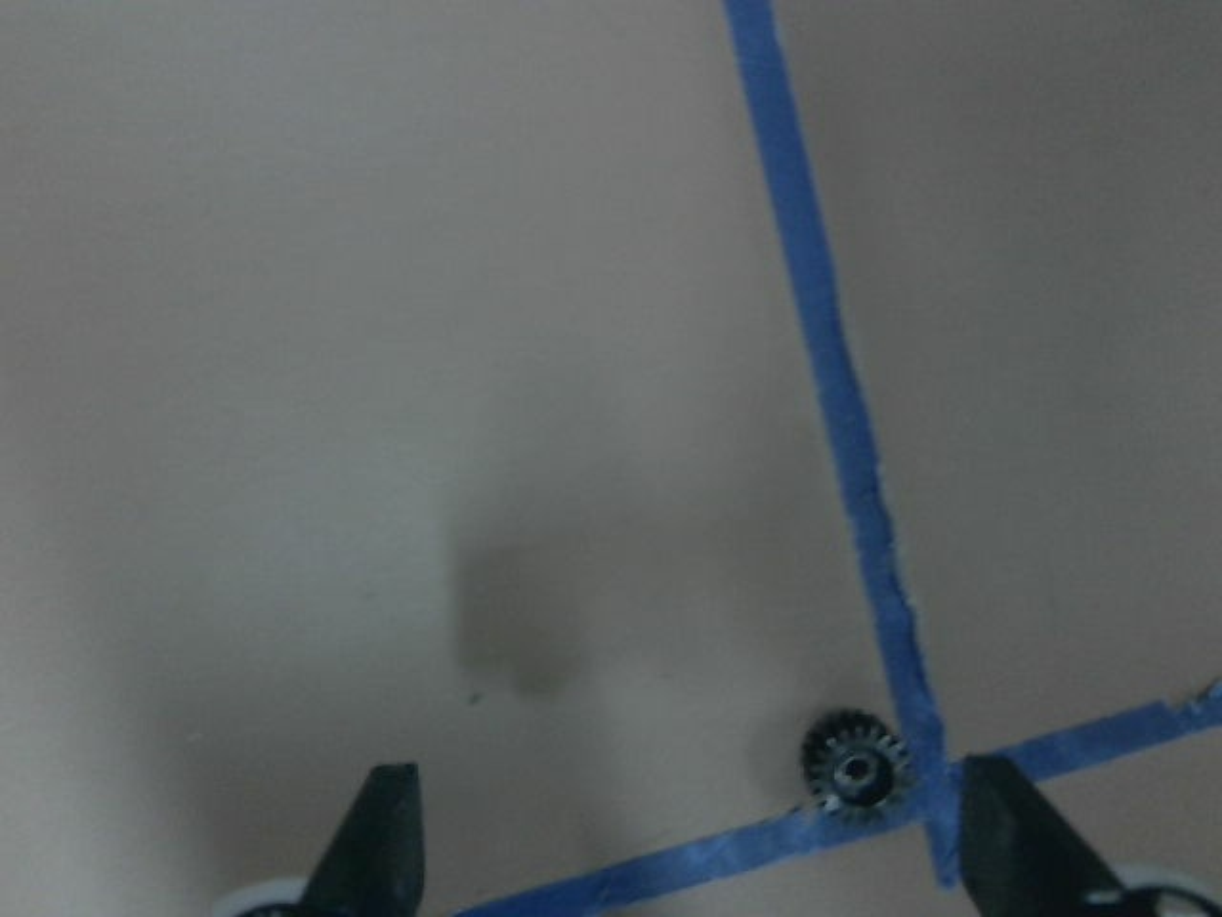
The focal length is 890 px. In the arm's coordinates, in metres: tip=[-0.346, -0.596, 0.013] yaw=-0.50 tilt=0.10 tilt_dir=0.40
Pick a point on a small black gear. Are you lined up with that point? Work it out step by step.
Small black gear: at (854, 763)
Where the gripper would land: (665, 720)
Offset right in the image ≈ 0.041 m
Offset up in the image ≈ -0.011 m
Image right, in the arm's axes = (cos(yaw), sin(yaw)) = (cos(-0.50), sin(-0.50)) = (0.878, -0.479)
Image up, in the arm's axes = (-sin(yaw), cos(yaw)) = (0.479, 0.878)
Move = offset right × image right + offset up × image up = 0.041 × (0.878, -0.479) + (-0.011) × (0.479, 0.878) = (0.031, -0.029) m
New position = tip + move = (-0.346, -0.596) + (0.031, -0.029) = (-0.315, -0.625) m
Length of the move = √(0.031² + (-0.029)²) = 0.042 m
Lined up (within 0.02 m)? 0.042 ≥ 0.02, so no
